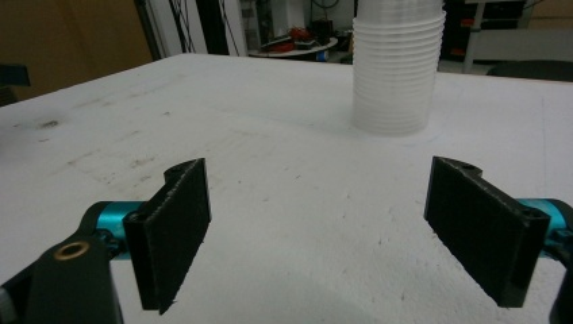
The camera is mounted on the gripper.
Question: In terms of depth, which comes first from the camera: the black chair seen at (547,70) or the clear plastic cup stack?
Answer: the clear plastic cup stack

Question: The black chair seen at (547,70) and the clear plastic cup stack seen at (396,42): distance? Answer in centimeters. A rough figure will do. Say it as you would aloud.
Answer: one hundred two centimetres

